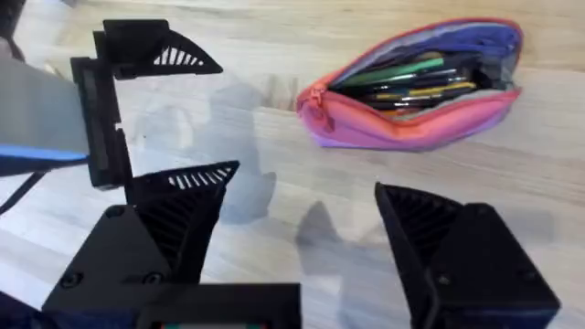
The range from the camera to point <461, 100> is 30.7 cm.
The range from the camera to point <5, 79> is 19.9 cm.
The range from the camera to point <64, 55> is 58.3 cm.
